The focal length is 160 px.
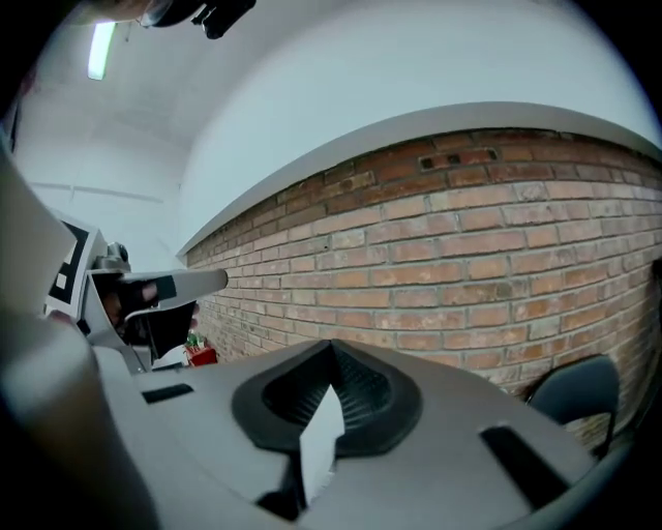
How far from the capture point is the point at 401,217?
37.8cm

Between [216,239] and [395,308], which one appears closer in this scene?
[395,308]

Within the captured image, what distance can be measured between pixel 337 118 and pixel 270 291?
2.096ft

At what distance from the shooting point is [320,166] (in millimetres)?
426

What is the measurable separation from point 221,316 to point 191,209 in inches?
33.06

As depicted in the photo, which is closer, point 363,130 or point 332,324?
point 363,130

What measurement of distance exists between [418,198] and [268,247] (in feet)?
1.893

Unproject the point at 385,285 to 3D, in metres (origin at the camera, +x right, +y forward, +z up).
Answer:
(0.143, 0.397, -0.058)

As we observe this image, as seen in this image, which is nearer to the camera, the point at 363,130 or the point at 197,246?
the point at 363,130

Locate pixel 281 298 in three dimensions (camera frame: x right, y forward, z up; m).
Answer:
(-0.193, 0.591, -0.139)

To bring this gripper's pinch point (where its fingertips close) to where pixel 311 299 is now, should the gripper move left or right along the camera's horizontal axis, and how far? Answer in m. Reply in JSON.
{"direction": "left", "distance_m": 0.058}

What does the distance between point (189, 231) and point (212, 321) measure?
0.712m

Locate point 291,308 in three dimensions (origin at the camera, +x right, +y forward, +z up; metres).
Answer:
(-0.150, 0.565, -0.172)

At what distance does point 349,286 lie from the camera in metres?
0.449

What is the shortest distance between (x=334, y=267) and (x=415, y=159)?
388 millimetres

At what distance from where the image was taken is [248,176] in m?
0.491

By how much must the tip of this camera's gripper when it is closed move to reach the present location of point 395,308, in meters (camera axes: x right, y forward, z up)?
(0.176, 0.277, -0.067)

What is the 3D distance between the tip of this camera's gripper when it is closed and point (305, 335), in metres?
0.480

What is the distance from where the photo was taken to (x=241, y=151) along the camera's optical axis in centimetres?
53.9

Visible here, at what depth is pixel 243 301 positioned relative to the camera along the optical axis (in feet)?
2.430

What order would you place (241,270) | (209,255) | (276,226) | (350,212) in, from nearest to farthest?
(350,212) → (276,226) → (241,270) → (209,255)

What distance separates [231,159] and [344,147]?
0.594 meters

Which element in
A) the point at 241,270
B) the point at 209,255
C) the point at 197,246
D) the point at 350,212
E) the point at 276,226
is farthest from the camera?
the point at 197,246

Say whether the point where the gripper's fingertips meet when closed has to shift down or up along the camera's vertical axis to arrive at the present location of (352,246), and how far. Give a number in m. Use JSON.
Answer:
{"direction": "up", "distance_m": 0.100}

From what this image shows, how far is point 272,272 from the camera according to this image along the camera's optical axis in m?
0.621

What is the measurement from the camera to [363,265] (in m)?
0.430

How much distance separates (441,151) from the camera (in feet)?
1.025
